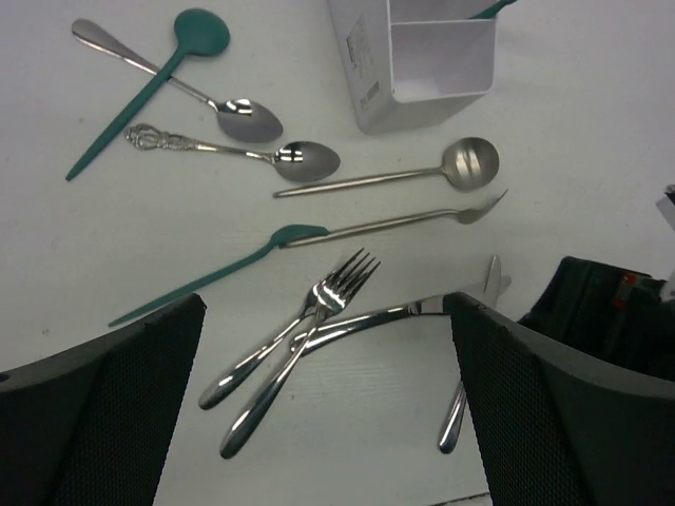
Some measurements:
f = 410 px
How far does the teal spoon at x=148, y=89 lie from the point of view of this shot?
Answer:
0.312 m
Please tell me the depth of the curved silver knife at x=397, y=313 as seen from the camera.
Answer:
0.361 m
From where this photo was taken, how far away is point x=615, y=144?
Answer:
0.467 m
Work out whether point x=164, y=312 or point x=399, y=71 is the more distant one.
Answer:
point x=399, y=71
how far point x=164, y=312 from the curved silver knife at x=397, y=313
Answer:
0.260 m
